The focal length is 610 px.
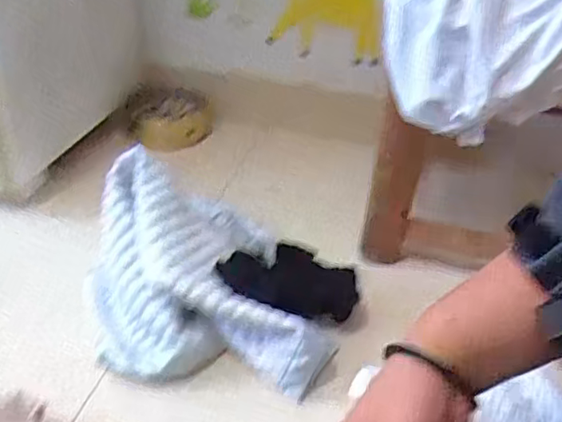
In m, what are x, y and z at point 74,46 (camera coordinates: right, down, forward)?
(-0.369, -0.294, 1.101)

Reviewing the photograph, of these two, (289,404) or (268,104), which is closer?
(289,404)

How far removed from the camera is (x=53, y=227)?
903mm

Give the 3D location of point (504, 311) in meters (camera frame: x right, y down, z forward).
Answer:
(0.121, 0.054, 0.326)

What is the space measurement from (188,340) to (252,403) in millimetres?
92

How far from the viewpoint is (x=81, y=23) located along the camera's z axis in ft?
3.542

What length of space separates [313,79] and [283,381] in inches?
25.14

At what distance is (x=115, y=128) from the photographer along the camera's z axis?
1003 mm

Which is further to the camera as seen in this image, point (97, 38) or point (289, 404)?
point (97, 38)

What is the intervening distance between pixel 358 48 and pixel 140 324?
0.632m

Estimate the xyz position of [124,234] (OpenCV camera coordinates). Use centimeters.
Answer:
(-17.0, 2.5, 66.8)

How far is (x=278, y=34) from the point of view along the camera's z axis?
41.75 inches

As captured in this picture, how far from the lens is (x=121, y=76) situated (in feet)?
3.770

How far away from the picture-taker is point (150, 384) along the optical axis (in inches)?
24.30

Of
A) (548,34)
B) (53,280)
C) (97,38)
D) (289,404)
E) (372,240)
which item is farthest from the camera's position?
(97,38)

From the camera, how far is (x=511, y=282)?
1.079 ft

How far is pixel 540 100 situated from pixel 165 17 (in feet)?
2.352

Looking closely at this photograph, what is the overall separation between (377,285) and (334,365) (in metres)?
0.153

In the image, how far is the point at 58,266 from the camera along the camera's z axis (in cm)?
89.2

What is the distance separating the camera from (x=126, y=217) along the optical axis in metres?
0.667

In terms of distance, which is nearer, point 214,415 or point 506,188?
point 214,415

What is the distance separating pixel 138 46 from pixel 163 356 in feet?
2.230

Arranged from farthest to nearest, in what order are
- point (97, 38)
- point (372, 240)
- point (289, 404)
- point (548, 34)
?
point (97, 38) > point (372, 240) > point (289, 404) > point (548, 34)
